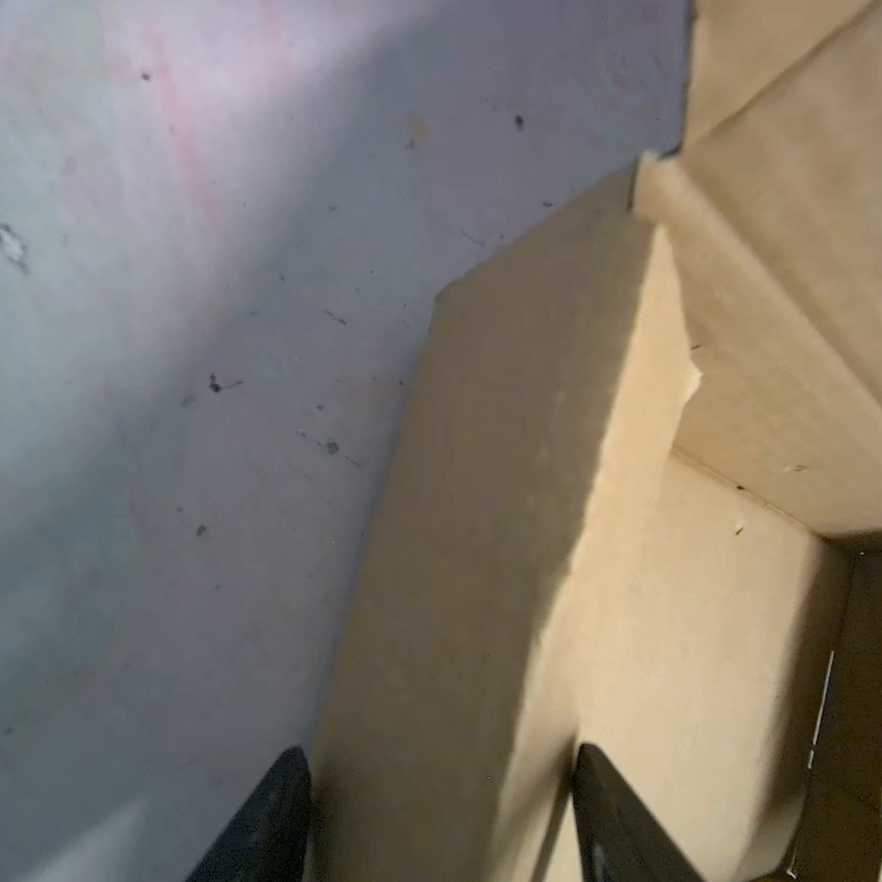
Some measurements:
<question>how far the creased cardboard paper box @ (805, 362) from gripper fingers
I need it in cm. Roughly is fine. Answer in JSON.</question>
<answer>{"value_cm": 10}</answer>
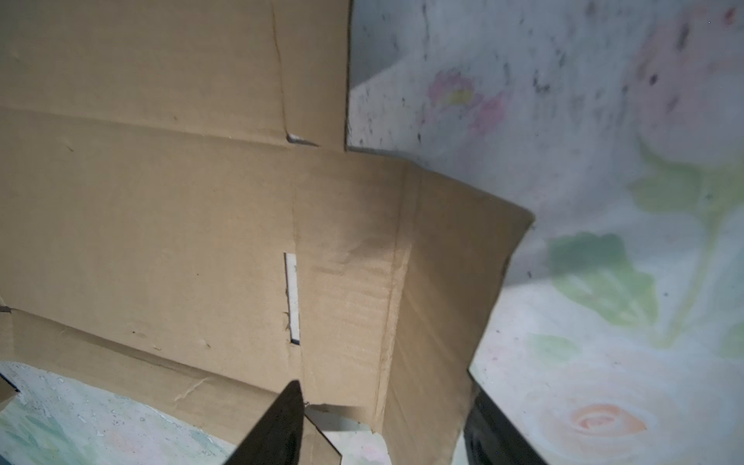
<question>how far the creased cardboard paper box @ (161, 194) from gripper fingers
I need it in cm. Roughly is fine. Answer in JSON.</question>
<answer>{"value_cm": 14}</answer>
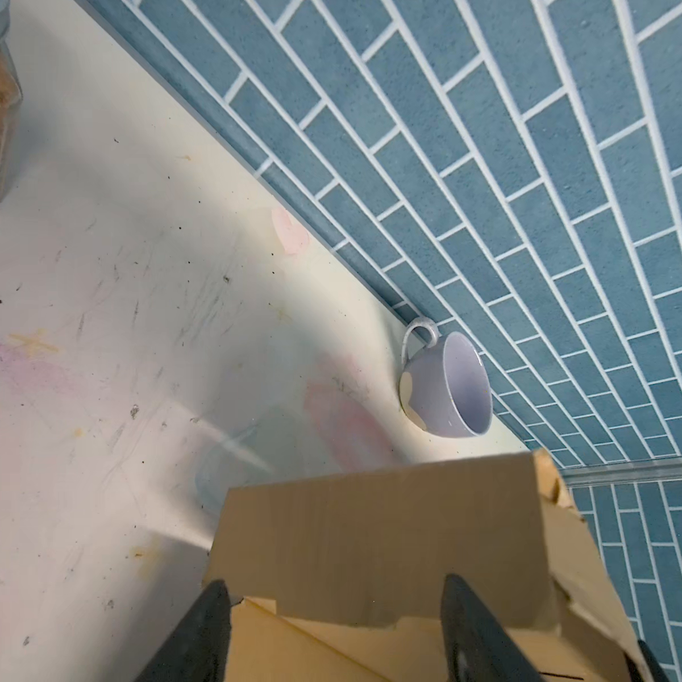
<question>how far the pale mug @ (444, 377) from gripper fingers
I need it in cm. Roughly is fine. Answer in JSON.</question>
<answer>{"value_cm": 35}</answer>
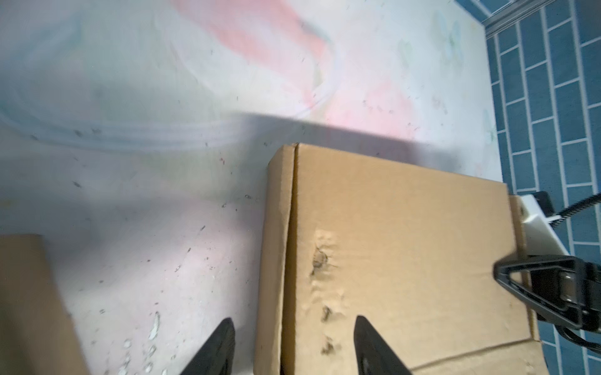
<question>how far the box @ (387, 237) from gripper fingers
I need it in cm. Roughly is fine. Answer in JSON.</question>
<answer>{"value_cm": 11}</answer>
